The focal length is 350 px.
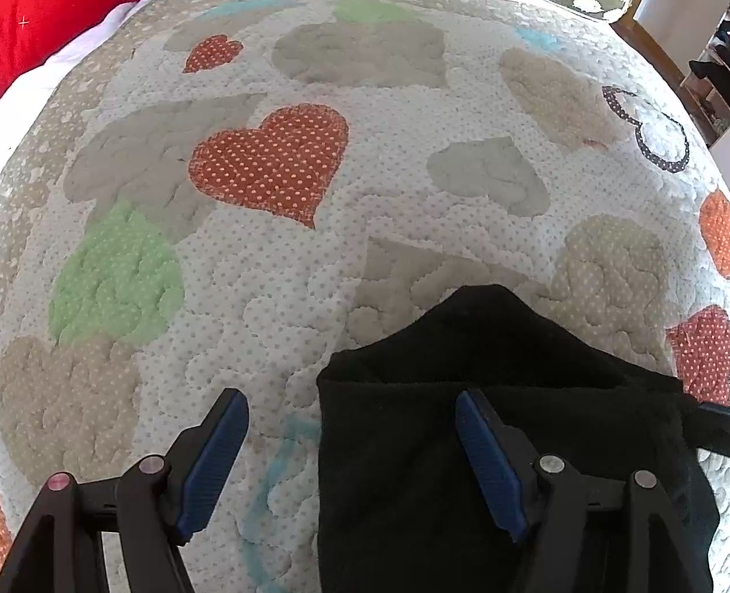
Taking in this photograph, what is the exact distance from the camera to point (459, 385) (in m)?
0.12

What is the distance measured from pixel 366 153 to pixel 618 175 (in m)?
0.17

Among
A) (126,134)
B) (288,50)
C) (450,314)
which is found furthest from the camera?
(288,50)

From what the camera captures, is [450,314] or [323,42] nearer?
[450,314]

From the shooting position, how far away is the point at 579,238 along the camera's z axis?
166mm

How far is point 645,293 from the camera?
0.15 meters

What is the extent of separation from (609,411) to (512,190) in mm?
123

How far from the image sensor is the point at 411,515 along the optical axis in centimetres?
9.6

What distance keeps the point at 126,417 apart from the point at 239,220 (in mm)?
110

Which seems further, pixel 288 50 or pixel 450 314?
pixel 288 50

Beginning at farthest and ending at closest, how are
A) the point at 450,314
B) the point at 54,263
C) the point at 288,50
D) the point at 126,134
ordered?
the point at 288,50 → the point at 126,134 → the point at 54,263 → the point at 450,314

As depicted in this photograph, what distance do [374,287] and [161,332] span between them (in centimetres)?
10.0

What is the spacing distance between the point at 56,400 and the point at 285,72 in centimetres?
24.7

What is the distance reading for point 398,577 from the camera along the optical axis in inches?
3.38

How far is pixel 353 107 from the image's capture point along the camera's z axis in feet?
0.64

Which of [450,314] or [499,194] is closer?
[450,314]

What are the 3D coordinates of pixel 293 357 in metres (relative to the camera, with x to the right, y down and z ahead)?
(-0.029, 0.025, 0.142)

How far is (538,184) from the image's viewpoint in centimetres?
17.9

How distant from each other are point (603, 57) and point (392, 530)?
0.45 m

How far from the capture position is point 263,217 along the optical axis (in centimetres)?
16.5

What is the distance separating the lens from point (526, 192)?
0.580ft

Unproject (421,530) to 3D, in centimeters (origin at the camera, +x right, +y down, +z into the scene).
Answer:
(1.9, 7.4, 9.4)

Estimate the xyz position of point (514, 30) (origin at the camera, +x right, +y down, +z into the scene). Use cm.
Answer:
(15.0, -26.2, 25.2)
